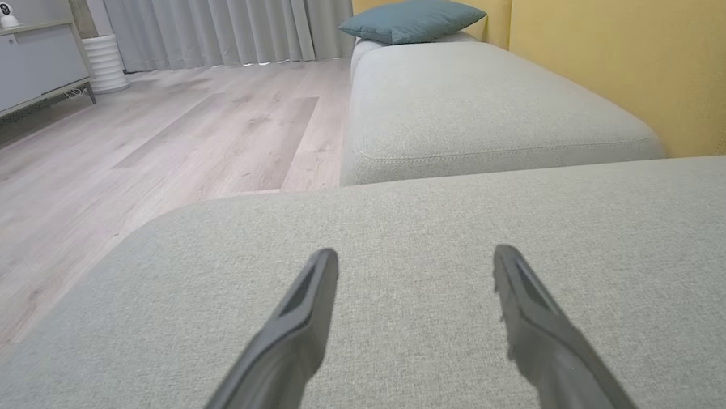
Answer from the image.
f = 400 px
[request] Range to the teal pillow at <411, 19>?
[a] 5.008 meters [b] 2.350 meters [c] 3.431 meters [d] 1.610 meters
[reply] d
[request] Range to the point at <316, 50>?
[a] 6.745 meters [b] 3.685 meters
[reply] b
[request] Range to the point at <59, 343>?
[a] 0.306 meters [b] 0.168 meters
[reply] a
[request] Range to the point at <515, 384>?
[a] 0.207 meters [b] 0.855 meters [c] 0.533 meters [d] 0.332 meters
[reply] a
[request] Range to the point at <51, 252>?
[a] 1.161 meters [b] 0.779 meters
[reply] a
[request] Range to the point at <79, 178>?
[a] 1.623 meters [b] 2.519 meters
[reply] a
